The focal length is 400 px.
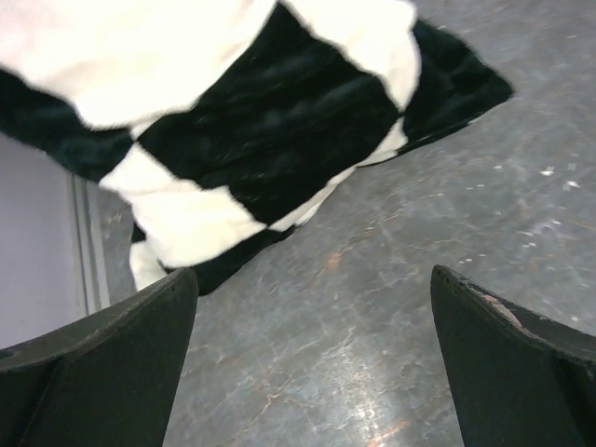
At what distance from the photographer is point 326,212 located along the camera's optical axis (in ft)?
1.425

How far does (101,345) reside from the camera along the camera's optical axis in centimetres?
8.5

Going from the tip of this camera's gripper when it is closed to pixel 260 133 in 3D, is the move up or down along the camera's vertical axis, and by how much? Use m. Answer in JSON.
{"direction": "up", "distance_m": 0.085}

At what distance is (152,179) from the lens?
0.319 meters

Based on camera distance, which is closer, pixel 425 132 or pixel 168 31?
pixel 168 31

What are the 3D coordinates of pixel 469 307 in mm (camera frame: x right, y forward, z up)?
(47, 108, -23)

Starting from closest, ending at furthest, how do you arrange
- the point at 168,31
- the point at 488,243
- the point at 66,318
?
the point at 168,31
the point at 488,243
the point at 66,318

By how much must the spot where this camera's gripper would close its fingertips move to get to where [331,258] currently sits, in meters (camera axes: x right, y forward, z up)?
(0.031, 0.272, -0.017)

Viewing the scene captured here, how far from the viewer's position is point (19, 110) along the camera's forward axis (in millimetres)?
294

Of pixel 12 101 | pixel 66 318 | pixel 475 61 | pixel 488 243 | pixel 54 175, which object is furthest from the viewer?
pixel 54 175

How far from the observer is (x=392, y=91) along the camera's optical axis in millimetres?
338

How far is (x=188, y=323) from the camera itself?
14.0 cm

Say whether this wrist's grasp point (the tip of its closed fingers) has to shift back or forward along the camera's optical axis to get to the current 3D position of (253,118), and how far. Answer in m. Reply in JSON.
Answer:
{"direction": "forward", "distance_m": 0.147}

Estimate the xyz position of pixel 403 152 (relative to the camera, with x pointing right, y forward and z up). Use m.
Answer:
(0.113, 0.423, 0.076)

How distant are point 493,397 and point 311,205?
29.1 cm

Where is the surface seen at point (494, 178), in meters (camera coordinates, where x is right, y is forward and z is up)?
(0.199, 0.396, 0.046)

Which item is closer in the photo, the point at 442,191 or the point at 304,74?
the point at 304,74

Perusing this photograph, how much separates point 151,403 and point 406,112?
12.78 inches

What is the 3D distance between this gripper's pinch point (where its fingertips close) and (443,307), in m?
0.047

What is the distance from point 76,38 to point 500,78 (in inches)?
14.77

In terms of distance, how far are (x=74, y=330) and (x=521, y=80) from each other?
464 millimetres

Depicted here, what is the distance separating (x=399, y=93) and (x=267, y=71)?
0.406 feet

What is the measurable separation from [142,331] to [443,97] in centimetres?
39.6

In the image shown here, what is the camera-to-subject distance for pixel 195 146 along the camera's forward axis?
11.58 inches

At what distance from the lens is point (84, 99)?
28.3 centimetres

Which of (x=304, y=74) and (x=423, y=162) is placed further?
(x=423, y=162)

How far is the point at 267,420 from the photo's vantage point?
15.68 inches
